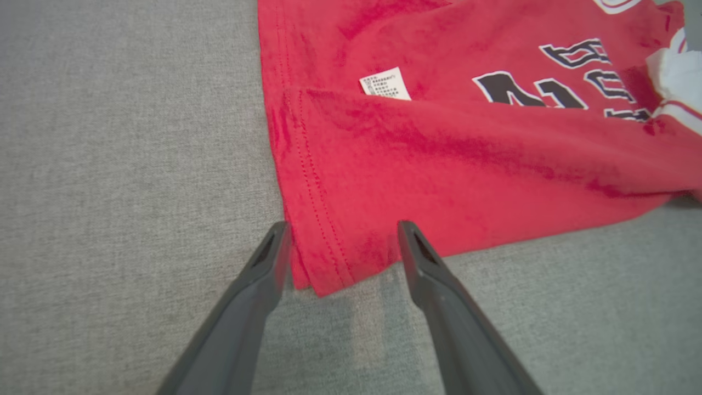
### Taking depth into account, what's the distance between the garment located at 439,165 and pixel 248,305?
12.0 cm

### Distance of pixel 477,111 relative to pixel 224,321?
16.2 cm

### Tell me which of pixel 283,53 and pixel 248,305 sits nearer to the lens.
pixel 248,305

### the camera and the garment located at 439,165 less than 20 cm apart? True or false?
true

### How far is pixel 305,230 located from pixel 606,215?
17.8 cm

